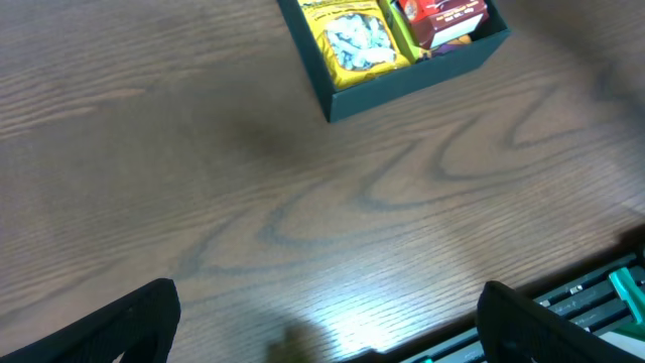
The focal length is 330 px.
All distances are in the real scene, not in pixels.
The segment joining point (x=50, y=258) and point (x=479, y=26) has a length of 0.541 m.
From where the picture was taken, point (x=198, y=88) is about 0.394 m away.
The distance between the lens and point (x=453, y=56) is 0.345 m.
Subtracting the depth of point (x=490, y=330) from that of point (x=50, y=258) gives 0.265 m.
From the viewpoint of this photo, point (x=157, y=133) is 0.382 m away.
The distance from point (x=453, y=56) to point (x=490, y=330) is 0.322 m.
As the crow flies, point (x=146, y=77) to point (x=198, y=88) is 0.065 m.
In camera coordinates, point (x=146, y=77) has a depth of 0.395 m.
